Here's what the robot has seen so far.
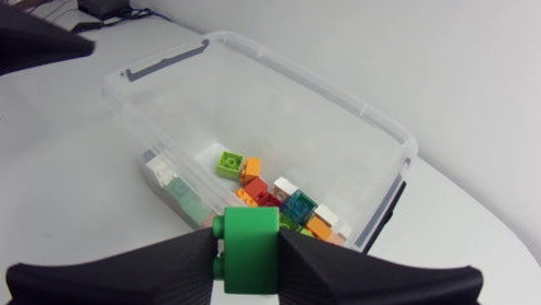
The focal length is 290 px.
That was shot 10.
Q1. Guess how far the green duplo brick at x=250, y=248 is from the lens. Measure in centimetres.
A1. Approx. 9.4 centimetres.

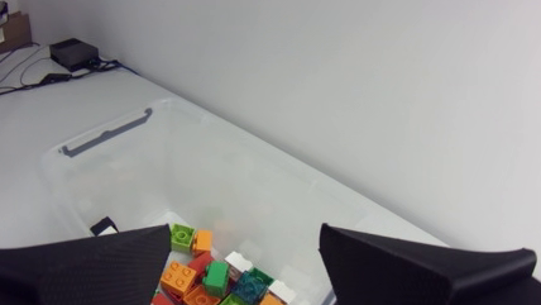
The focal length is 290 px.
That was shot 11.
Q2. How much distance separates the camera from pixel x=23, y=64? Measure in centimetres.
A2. Approx. 76.8 centimetres.

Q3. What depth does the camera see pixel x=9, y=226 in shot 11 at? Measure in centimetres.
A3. Approx. 30.6 centimetres.

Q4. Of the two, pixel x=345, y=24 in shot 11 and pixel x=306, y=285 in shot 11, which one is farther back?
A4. Pixel x=345, y=24 in shot 11.

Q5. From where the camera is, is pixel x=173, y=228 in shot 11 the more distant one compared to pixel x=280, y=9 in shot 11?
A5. No.

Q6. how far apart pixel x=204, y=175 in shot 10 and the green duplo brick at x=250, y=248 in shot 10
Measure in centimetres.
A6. Approx. 10.6 centimetres.

